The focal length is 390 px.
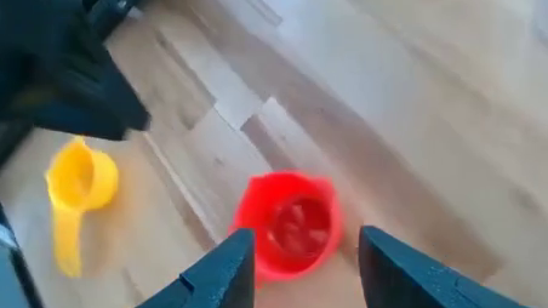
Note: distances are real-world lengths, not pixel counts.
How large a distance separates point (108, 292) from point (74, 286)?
0.174 feet

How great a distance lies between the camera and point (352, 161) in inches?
12.98

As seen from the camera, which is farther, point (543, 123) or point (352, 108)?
point (352, 108)

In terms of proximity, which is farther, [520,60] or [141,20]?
[141,20]

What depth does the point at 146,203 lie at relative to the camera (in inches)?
16.23

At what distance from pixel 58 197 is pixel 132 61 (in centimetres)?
17.3

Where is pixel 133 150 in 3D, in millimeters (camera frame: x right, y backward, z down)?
(-154, -433, -3)

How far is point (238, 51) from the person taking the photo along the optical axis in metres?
0.40

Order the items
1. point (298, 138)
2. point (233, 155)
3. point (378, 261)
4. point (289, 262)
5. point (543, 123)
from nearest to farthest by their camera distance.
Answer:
point (378, 261)
point (543, 123)
point (289, 262)
point (298, 138)
point (233, 155)

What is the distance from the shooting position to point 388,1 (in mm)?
344

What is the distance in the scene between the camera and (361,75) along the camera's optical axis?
0.34 m

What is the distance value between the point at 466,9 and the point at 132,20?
0.36m

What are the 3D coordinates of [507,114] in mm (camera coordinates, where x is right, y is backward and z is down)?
(171, -288, -29)

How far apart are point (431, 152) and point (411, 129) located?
24 mm

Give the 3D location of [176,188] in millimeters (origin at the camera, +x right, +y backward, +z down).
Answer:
(-99, -399, 36)

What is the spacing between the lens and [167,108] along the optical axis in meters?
0.42

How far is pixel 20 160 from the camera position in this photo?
0.51 metres

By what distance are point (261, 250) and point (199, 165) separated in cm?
11.2

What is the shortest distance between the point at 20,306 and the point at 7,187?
156 mm

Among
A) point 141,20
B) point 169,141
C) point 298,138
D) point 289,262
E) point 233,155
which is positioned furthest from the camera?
point 141,20

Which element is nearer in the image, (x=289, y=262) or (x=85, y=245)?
(x=289, y=262)

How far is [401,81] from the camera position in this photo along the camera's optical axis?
326 millimetres

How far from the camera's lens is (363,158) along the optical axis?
326 mm
